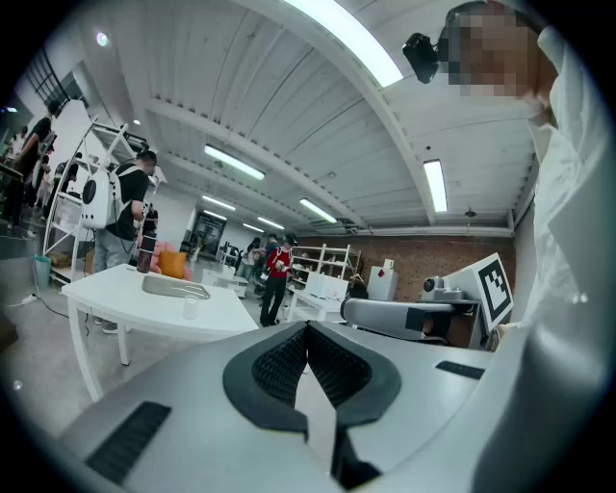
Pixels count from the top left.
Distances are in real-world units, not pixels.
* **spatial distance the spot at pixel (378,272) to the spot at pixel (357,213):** 175.0cm.
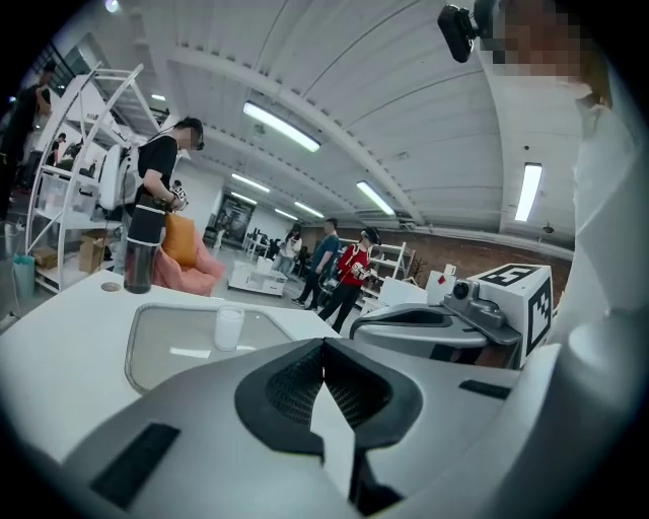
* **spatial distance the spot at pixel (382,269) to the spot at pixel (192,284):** 422.5cm.
